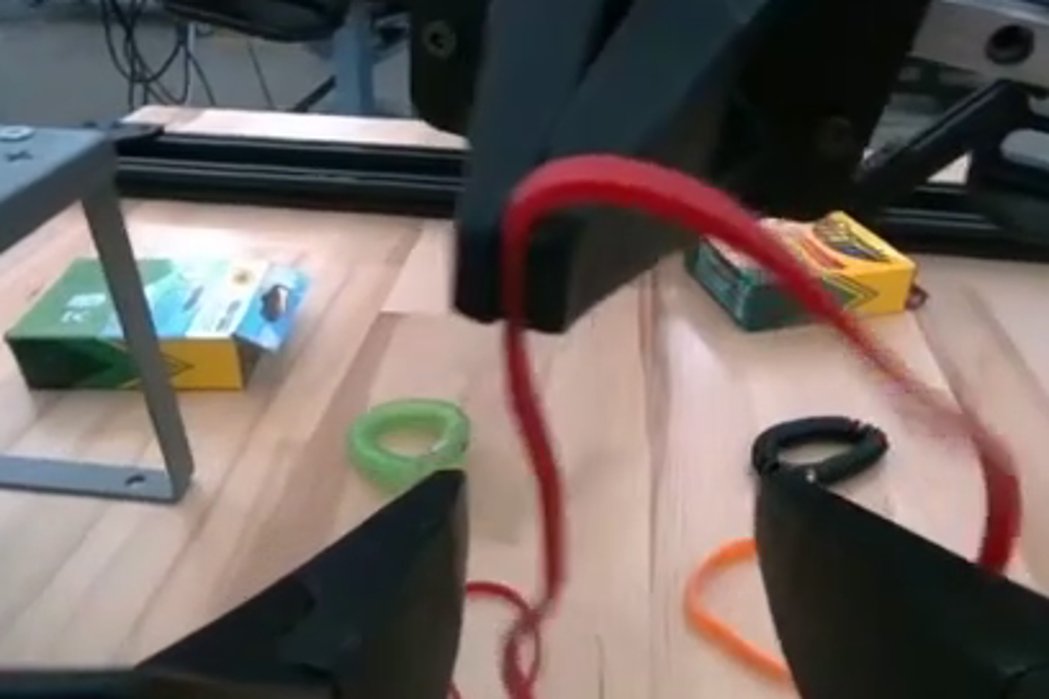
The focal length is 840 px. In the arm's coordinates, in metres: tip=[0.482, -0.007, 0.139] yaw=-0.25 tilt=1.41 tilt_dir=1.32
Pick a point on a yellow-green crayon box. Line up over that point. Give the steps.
Yellow-green crayon box: pixel (222, 301)
Where the gripper would land: (618, 515)
Error right in the image: about -0.155 m
Error up in the image: about 0.258 m
Image right, in the arm's axes = (cos(yaw), sin(yaw)) = (cos(-0.25), sin(-0.25)) = (0.969, -0.247)
Image up, in the arm's axes = (-sin(yaw), cos(yaw)) = (0.247, 0.969)
Move = error right * image right + error up * image up = -0.155 * (0.969, -0.247) + 0.258 * (0.247, 0.969) = (-0.086, 0.288) m
Target = tip + move = (0.482, -0.007) + (-0.086, 0.288) = (0.396, 0.281) m
Length of the move = sqrt((-0.086)^2 + 0.288^2) = 0.301 m
Lined up to begin with (within 0.02 m)? 0.301 >= 0.02, so no
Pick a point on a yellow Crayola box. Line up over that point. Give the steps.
Yellow Crayola box: pixel (862, 271)
Where the gripper would land: (618, 515)
Error right in the image: about 0.153 m
Error up in the image: about 0.306 m
Image right, in the arm's axes = (cos(yaw), sin(yaw)) = (cos(-0.25), sin(-0.25)) = (0.969, -0.247)
Image up, in the arm's axes = (-sin(yaw), cos(yaw)) = (0.247, 0.969)
Move = error right * image right + error up * image up = 0.153 * (0.969, -0.247) + 0.306 * (0.247, 0.969) = (0.224, 0.259) m
Target = tip + move = (0.482, -0.007) + (0.224, 0.259) = (0.706, 0.252) m
Length of the move = sqrt(0.224^2 + 0.259^2) = 0.342 m
Lined up to begin with (within 0.02 m)? 0.342 >= 0.02, so no
